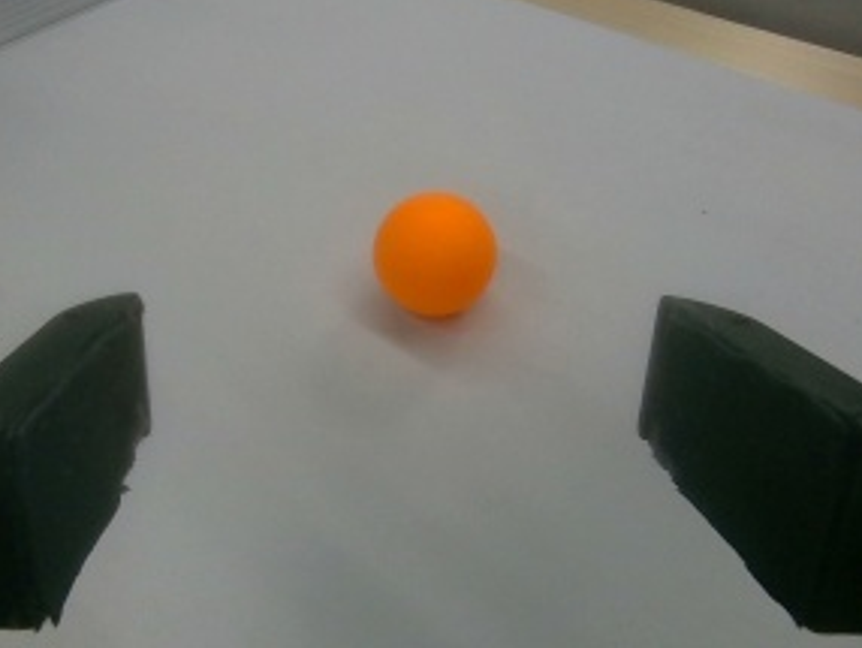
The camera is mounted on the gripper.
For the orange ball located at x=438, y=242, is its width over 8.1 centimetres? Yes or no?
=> No.
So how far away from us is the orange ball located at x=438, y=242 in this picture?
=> About 0.202 metres.
